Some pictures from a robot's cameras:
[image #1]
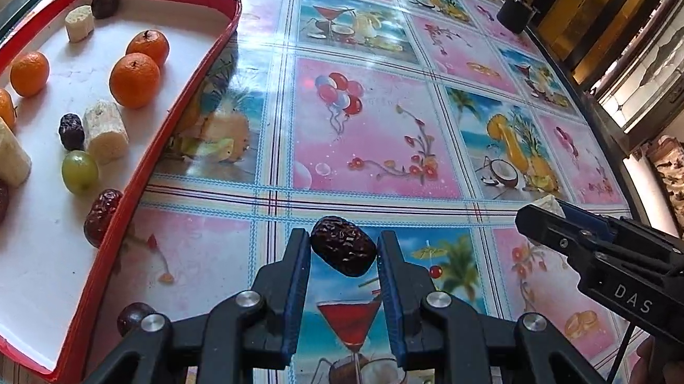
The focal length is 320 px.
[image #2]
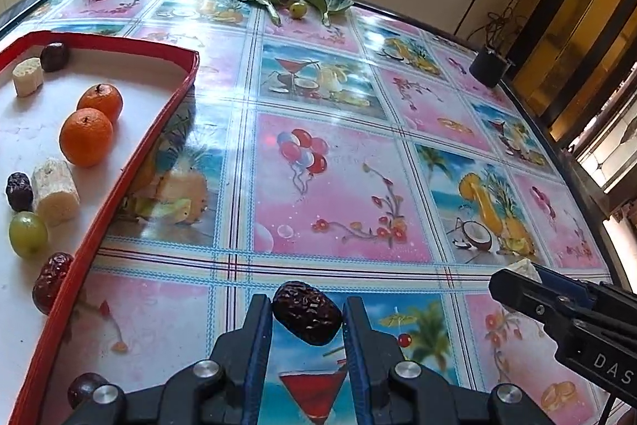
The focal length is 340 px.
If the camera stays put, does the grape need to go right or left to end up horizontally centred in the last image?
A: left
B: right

B

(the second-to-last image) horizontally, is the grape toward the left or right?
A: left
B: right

A

